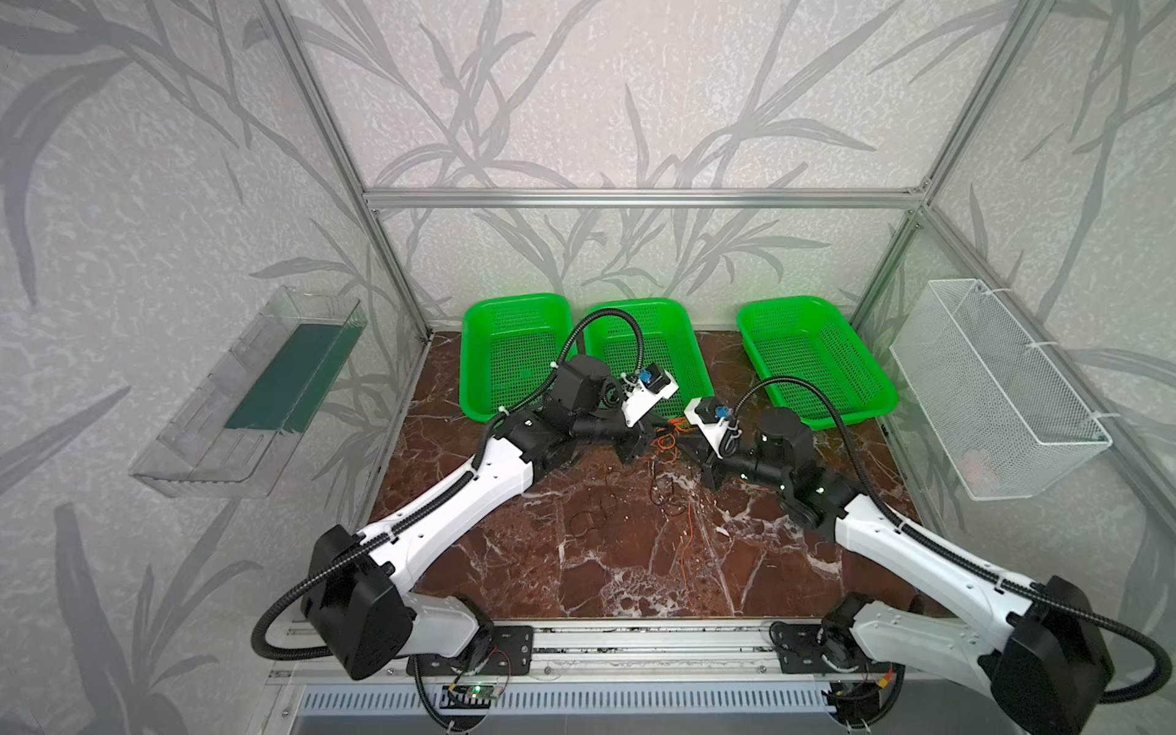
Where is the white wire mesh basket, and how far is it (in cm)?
(1012, 430), 63.4 cm
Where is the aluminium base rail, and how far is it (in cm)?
(566, 652), 76.7 cm
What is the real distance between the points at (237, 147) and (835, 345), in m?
1.249
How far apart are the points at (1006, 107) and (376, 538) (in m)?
1.159
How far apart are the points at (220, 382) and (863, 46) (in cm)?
115.6
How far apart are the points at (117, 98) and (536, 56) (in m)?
0.561
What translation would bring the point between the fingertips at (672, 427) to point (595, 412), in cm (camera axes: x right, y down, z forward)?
-11.8, -3.4, -10.4
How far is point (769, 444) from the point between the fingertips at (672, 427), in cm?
16.8
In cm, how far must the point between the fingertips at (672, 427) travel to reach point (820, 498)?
23.7
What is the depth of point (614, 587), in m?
0.823
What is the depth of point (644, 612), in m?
0.798
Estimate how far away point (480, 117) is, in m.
0.860
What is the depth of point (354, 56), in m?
0.777
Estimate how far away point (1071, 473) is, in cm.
65.7
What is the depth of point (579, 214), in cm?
102.2
